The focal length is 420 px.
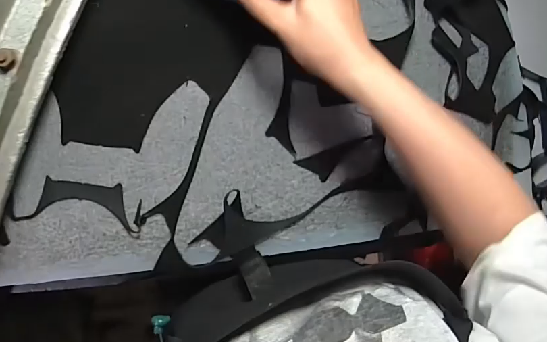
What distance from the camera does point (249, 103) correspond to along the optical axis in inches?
16.84

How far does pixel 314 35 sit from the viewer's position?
0.31 meters

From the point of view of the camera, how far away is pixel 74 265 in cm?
39.3

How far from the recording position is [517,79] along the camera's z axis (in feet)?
1.65

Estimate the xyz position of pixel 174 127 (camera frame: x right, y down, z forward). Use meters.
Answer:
(-0.099, -0.045, 0.411)

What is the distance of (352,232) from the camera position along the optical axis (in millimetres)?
452

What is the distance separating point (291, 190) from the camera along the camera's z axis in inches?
17.25

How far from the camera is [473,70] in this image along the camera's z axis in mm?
482

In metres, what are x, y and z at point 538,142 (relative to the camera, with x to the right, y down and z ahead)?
(0.537, -0.076, 0.706)

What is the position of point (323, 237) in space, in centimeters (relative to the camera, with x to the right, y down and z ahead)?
(5.5, 7.0, 44.5)

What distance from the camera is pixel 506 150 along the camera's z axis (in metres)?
0.50

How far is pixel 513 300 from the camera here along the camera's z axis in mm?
256

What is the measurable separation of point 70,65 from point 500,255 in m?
0.43
